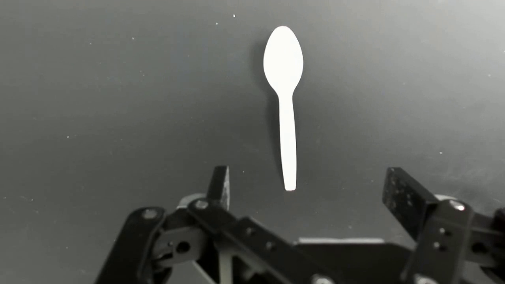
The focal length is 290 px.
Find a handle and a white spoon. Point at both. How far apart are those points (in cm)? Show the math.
Handle: pixel (286, 113), depth ≈ 25.5 cm
White spoon: pixel (283, 59), depth ≈ 23.8 cm
Difference in the image plane ≈ 4.3 cm
Depth difference = 25.5 - 23.8 = 1.7 cm
Total distance = sqrt(difference in the image plane^2 + depth difference^2) = sqrt(4.3^2 + 1.7^2) = 4.6 cm
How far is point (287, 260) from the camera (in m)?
0.078
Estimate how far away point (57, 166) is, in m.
0.279
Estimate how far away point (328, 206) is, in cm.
28.8
